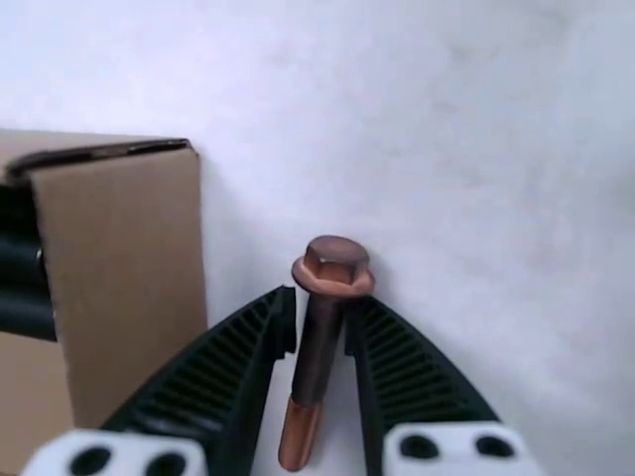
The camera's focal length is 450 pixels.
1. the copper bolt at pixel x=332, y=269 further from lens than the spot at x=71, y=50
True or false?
False
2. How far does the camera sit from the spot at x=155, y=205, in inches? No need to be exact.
5 in
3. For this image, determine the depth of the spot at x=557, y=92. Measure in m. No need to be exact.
0.11 m
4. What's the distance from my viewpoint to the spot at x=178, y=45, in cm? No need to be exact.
13 cm
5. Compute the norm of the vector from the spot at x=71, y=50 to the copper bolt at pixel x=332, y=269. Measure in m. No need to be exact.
0.11 m
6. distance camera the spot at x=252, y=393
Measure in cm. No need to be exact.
10 cm
